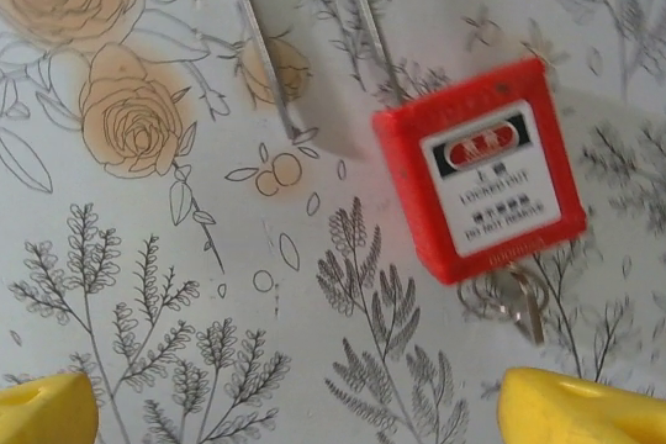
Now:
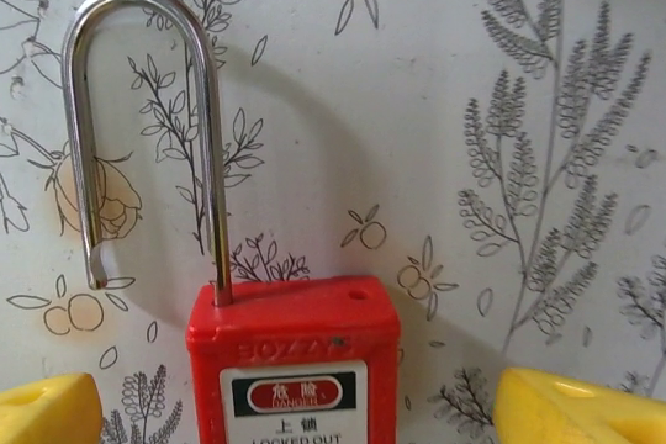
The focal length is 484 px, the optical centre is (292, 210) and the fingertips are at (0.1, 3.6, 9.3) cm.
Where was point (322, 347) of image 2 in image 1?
[491, 96]
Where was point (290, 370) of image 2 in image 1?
[472, 125]
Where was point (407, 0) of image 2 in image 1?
out of view
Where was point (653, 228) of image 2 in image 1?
out of view
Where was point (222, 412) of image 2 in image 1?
[431, 179]
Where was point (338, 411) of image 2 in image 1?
[519, 150]
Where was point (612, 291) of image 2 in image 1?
out of view
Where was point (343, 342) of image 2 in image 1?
[506, 87]
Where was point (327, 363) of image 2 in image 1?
[498, 109]
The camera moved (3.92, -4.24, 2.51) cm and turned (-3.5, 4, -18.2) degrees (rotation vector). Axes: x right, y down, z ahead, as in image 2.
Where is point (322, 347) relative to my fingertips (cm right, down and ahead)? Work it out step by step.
Same point in image 1: (491, 96)
Lens distortion: small
Corrected for the turn = (491, 96) rotated by (3.5, -4, 18.2) degrees = (485, 131)
Shift in y = 131 - 347 = -216 px
Pixels from centre = 131 - 210 = -79 px
Depth = (focal length * move down - pixels from centre * move ahead) / shift = (484 * (-4.24) - (-79) * 2.51) / (-216) = (-2052.16 - (-198.29)) / (-216) = -1853.87 / (-216) = 8.6 cm
Right of the camera = (x - centre x) * depth / focal length = (322 - 292) * 8.6 / 484 = 0.5 cm
Down from the camera = (y - centre y) * depth / focal length = (347 - 210) * 8.6 / 484 = 2.4 cm
Offset = (right, down, depth) - fingertips = (0.5, 2.4, 8.6) - (0.1, 3.6, 9.3) = (0.4, -1.2, -0.7) cm
Between the fingers? maybe
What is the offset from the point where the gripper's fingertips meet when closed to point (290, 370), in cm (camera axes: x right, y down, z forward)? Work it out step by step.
Same point in image 1: (472, 125)
Lens distortion: small
Corrected for the turn = (472, 125) rotated by (3.5, -4, 18.2) degrees = (458, 152)
Shift in y = 152 - 370 = -218 px
Pixels from centre = 152 - 210 = -58 px
Depth = (focal length * move down - pixels from centre * move ahead) / shift = (484 * (-4.24) - (-58) * 2.51) / (-218) = (-2052.16 - (-145.58)) / (-218) = -1906.58 / (-218) = 8.7 cm
Right of the camera = (x - centre x) * depth / focal length = (290 - 292) * 8.7 / 484 = 0.0 cm
Down from the camera = (y - centre y) * depth / focal length = (370 - 210) * 8.7 / 484 = 2.9 cm
Offset = (right, down, depth) - fingertips = (0.0, 2.9, 8.7) - (0.1, 3.6, 9.3) = (-0.1, -0.7, -0.6) cm
Between the fingers? yes
